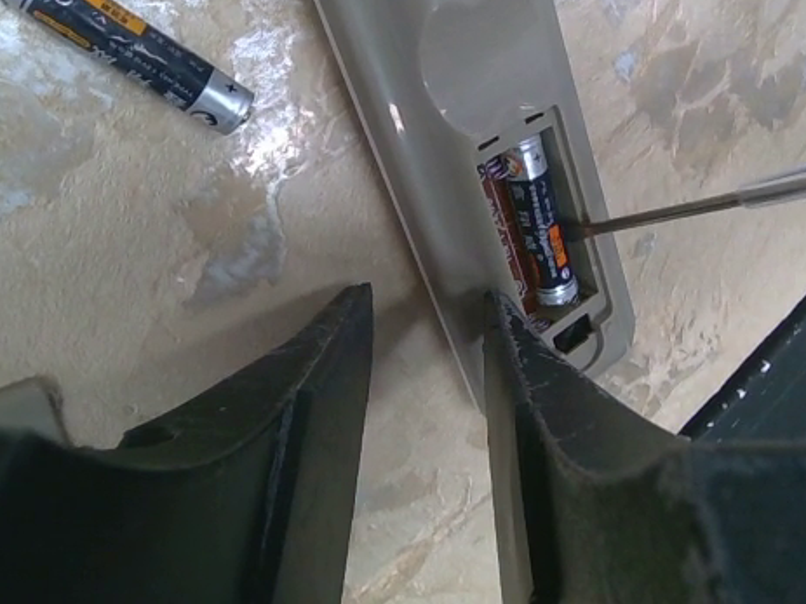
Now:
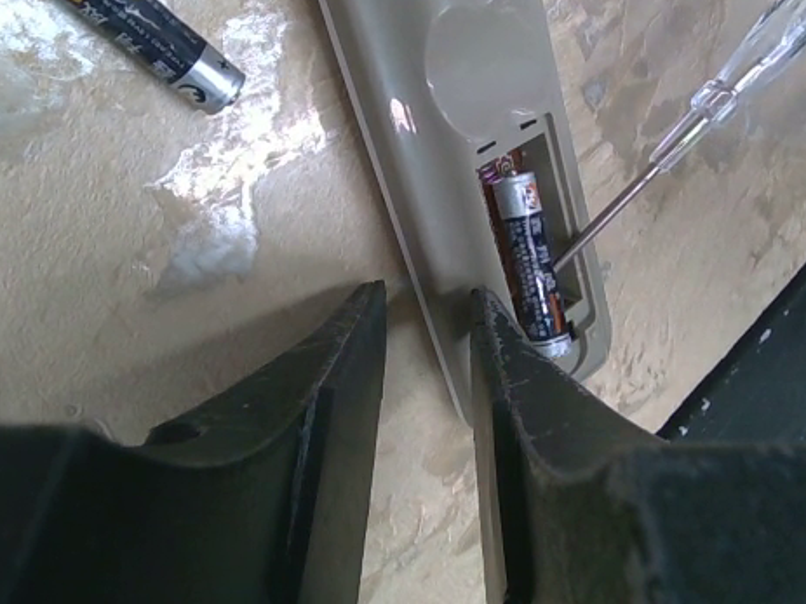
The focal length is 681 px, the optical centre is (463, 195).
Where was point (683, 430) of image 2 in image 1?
[741, 393]
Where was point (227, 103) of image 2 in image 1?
[240, 122]
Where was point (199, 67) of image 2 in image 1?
[207, 93]
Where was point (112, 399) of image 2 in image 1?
[164, 398]
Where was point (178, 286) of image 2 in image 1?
[213, 293]
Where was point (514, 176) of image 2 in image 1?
moved
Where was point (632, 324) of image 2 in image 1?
[681, 292]
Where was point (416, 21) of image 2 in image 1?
[416, 26]
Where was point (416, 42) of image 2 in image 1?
[417, 47]
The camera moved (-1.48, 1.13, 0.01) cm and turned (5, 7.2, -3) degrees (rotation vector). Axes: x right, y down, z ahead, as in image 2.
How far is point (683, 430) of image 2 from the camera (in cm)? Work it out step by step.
Same point in image 1: (741, 393)
Lens distortion: small
With the camera's turn undone = (741, 393) rotated by (-5, -7.2, 3) degrees = (640, 462)
Shift in x = 640 − 683 = -43 px
Pixels from centre = 640 − 463 = 177 px
Depth = (focal length × move right − pixels from centre × move ahead) ÷ shift = (681 × (-1.48) − 177 × 0.01) ÷ (-43) = (-1007.88 − 1.77) ÷ (-43) = -1009.65 ÷ (-43) = 23.5 cm
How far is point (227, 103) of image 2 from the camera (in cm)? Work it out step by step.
Same point in image 1: (240, 122)
Lens distortion: small
With the camera's turn undone = (240, 122) rotated by (-5, -7.2, 3) degrees = (145, 165)
Shift in x = 145 − 227 = -82 px
Pixels from centre = 145 − 463 = -318 px
Depth = (focal length × move right − pixels from centre × move ahead) ÷ shift = (681 × (-1.48) − (-318) × 0.01) ÷ (-82) = (-1007.88 − (-3.18)) ÷ (-82) = -1004.7 ÷ (-82) = 12.3 cm
